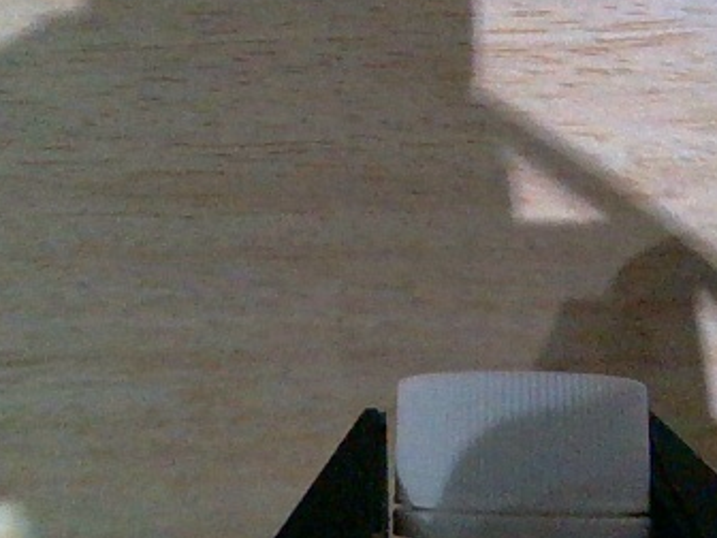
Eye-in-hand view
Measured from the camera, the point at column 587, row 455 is 80 millimetres away.
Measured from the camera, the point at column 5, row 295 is 145 millimetres away.
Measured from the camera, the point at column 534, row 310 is 133 millimetres away.
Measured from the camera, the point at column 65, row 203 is 147 millimetres away.
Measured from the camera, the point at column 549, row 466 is 79 millimetres away.
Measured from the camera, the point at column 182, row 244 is 143 millimetres away.
